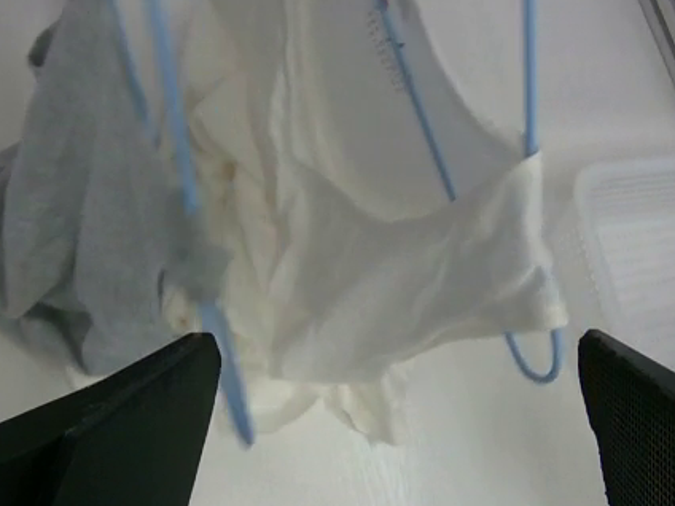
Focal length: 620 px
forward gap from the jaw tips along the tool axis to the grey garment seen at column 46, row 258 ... 18.9 cm.
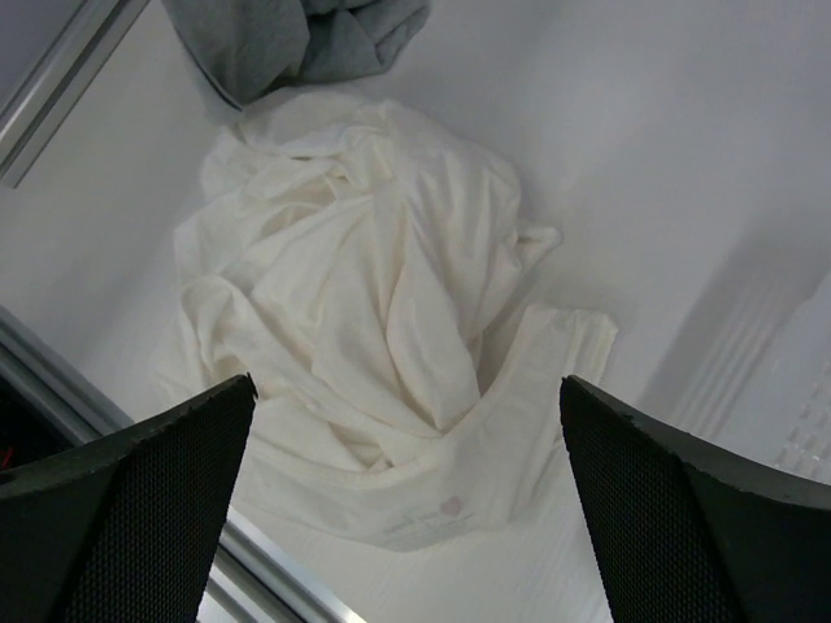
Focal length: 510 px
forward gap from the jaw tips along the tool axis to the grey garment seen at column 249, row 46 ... 33.2 cm.
